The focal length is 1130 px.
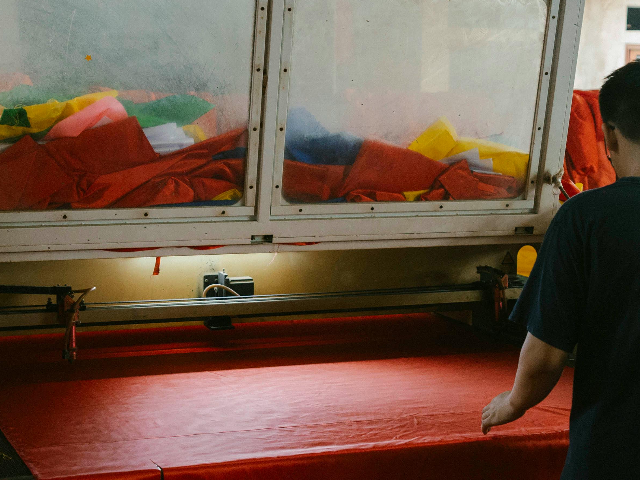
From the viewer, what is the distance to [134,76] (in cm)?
319

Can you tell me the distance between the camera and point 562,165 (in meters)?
3.92

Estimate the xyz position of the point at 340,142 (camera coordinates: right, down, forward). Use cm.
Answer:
(6, -29, 346)

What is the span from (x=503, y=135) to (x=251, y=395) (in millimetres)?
1233

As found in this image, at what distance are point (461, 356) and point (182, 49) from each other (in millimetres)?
1284

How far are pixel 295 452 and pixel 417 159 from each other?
133 centimetres

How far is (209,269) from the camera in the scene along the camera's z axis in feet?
12.0

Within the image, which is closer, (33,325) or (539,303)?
(539,303)

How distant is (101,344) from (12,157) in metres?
0.75

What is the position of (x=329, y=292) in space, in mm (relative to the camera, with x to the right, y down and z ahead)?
(32, 178, 3795)

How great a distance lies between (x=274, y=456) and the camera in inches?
96.0

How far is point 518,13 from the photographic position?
350 centimetres

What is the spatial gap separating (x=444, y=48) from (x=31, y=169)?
1.28m

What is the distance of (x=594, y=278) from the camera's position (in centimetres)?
217

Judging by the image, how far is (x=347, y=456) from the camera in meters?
2.50

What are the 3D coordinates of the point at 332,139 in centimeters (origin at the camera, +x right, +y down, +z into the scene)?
(4, -30, 345)

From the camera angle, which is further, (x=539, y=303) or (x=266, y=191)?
(x=266, y=191)

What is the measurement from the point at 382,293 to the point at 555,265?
59.6 inches

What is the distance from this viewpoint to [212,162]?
3.34 m

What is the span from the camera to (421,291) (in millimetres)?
3760
